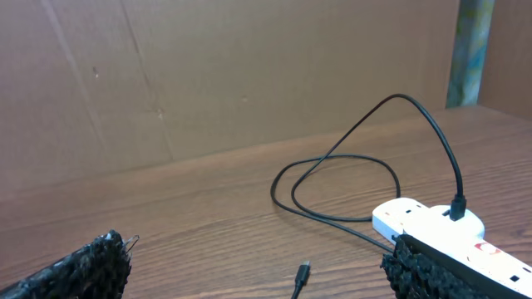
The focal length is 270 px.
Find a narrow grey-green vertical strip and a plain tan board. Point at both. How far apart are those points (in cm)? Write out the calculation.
Narrow grey-green vertical strip: at (475, 12), depth ≈ 59.5 cm
Plain tan board: at (270, 70), depth ≈ 58.1 cm
Gap in the image plane ≈ 47.8 cm
Depth gap = 59.5 - 58.1 = 1.4 cm
Straight-line distance = √(gap in the image plane² + depth gap²) = √(47.8² + 1.4²) = 47.8 cm
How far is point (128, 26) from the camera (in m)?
0.528
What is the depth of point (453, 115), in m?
0.607
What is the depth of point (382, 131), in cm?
58.7
